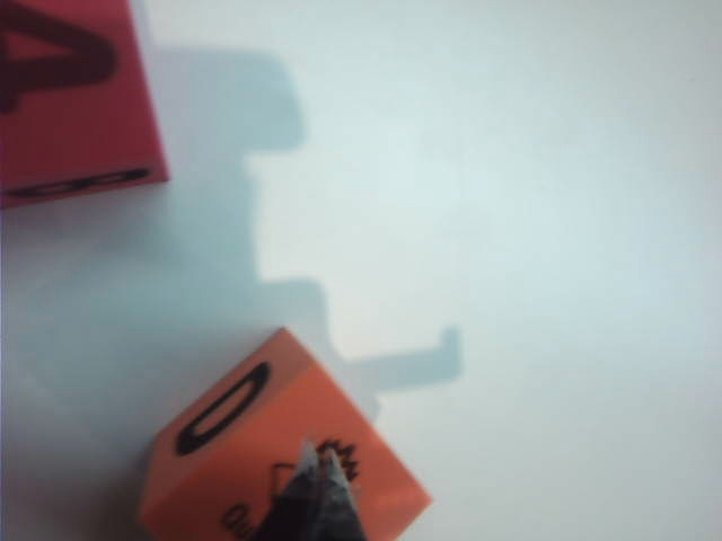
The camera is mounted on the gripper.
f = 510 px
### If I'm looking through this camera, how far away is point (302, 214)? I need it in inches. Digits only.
6.7

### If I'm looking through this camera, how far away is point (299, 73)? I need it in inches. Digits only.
6.5

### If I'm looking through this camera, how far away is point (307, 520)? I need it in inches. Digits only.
3.1

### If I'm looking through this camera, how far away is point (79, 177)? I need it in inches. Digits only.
4.5

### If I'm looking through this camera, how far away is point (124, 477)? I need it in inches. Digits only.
6.2

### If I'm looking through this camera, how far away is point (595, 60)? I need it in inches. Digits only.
8.0

